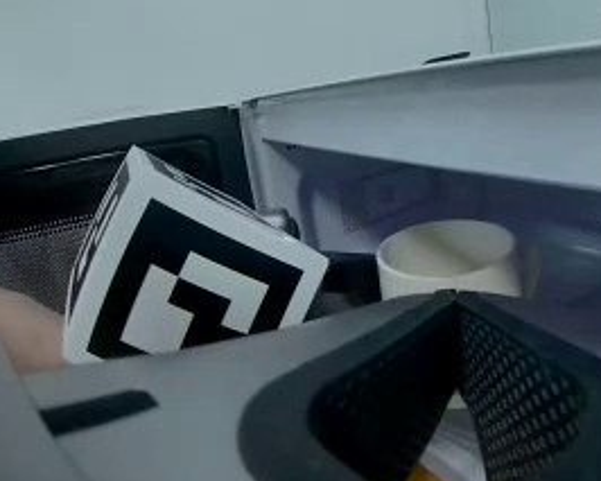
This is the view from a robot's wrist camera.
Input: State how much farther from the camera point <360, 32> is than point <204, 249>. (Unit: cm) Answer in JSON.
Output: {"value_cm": 140}
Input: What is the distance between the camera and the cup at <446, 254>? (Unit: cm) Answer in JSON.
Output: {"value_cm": 22}
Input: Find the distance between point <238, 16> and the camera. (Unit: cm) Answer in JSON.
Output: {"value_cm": 156}
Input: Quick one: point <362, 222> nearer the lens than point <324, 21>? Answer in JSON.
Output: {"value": true}
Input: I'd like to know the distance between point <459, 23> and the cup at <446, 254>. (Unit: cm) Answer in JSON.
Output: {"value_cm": 180}
